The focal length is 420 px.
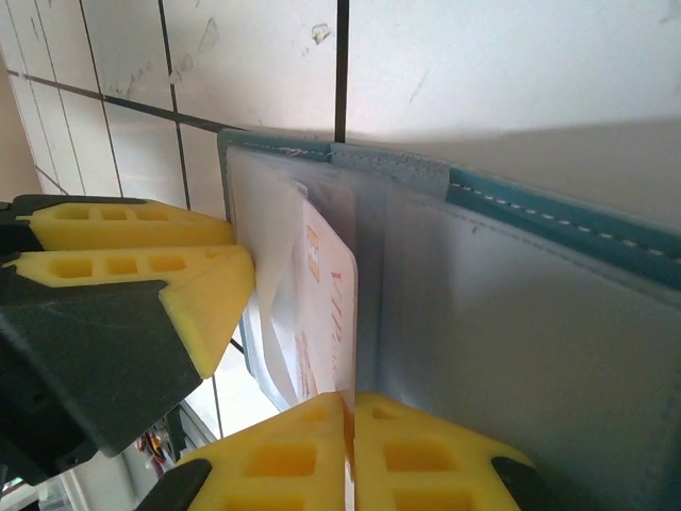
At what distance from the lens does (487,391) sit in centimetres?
8.7

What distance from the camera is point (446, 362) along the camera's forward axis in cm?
9.5

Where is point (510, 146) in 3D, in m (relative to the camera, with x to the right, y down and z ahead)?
(0.031, -0.021, 0.077)

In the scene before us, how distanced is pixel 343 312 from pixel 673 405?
0.055 meters

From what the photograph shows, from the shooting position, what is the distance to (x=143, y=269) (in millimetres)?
114

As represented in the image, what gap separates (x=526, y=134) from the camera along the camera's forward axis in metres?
0.074

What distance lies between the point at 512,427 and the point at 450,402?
0.016 m

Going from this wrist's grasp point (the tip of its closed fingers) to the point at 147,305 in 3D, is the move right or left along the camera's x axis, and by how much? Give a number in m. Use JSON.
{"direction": "left", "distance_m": 0.051}

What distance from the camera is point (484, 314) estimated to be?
0.277 ft

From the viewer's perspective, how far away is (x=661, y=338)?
0.064 m

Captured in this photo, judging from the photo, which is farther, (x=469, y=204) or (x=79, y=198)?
(x=79, y=198)

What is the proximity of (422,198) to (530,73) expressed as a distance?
3.1 cm

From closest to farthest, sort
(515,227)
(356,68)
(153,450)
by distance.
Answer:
1. (515,227)
2. (356,68)
3. (153,450)

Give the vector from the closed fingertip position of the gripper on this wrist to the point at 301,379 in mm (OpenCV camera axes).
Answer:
(-13, 0, 29)

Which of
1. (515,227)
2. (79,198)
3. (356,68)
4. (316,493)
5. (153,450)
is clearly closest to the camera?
(316,493)

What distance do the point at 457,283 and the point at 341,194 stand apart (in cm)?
3.7

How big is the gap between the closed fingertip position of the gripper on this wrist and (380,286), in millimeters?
32

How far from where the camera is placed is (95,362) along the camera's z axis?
10.5 centimetres

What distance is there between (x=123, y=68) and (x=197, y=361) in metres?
0.160

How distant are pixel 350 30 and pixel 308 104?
24mm

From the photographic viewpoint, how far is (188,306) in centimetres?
11.3

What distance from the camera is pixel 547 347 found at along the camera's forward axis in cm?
7.6

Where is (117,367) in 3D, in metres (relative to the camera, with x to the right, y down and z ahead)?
(-0.058, 0.028, 0.108)

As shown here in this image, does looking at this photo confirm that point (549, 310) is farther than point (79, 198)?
No

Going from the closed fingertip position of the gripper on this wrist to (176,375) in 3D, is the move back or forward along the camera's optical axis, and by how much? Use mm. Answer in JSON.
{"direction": "forward", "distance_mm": 26}

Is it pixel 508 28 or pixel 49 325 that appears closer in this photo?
pixel 508 28

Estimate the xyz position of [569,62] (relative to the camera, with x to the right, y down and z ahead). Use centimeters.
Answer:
(3.7, -3.1, 6.6)
